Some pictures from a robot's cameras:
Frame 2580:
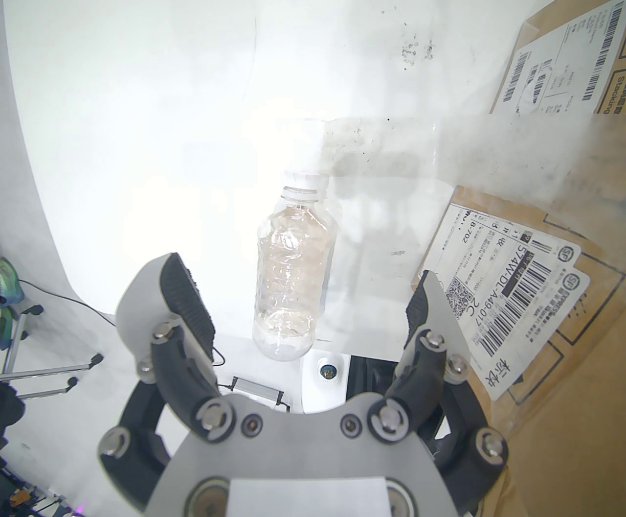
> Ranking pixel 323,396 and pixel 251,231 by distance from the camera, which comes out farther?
That would be pixel 323,396.
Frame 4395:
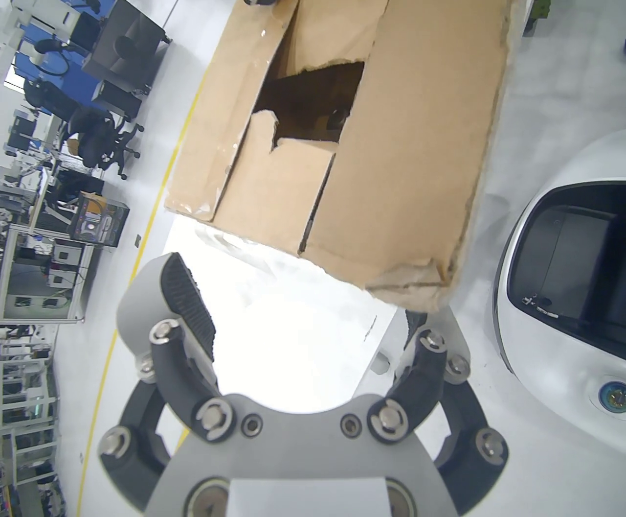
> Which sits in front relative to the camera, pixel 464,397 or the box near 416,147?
I'd say pixel 464,397.
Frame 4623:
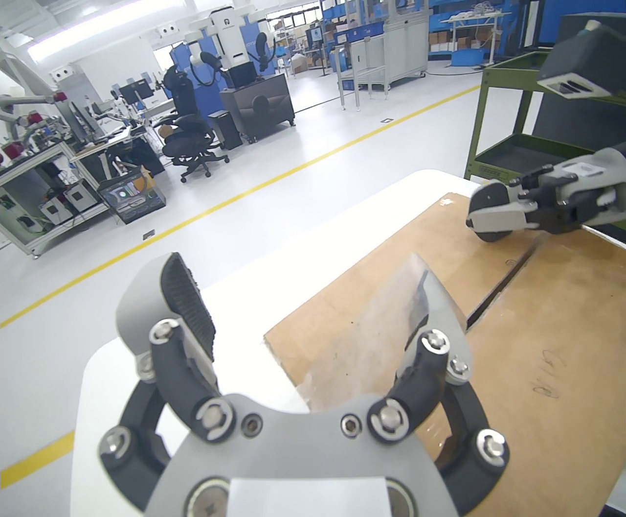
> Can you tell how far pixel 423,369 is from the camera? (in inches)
Close to 2.9 inches.
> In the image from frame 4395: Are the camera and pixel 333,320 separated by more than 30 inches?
no
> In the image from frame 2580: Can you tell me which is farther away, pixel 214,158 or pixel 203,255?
I'd go with pixel 203,255.
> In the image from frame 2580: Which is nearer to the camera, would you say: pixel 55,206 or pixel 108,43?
pixel 108,43
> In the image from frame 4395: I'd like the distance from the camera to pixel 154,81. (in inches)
Around 110.5 inches.
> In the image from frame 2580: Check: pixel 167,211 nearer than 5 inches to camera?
no
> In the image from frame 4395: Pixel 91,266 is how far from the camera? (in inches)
Pixel 91,266 sits about 114.8 inches away.
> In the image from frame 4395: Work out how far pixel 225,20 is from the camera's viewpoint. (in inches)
Roughly 79.9 inches from the viewpoint.
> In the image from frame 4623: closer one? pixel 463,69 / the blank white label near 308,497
Pretty sure it's the blank white label near 308,497.
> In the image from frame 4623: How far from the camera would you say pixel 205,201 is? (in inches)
It's roughly 92.5 inches from the lens.
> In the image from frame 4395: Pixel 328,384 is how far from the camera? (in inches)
Depth: 12.4 inches.
